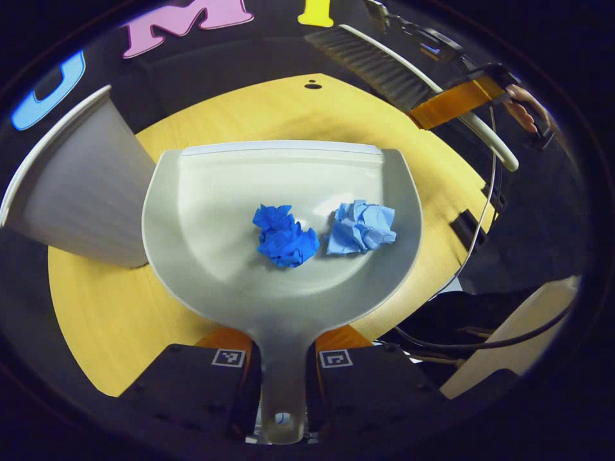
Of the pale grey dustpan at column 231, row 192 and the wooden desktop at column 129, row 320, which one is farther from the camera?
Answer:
the wooden desktop
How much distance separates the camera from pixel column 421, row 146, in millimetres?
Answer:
367 mm
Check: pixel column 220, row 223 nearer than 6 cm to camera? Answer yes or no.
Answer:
no
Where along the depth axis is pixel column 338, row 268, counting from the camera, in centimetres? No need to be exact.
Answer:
15 cm
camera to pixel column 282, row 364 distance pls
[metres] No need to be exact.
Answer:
0.09 m
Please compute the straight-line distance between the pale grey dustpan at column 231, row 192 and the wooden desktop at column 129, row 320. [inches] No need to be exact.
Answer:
12 in
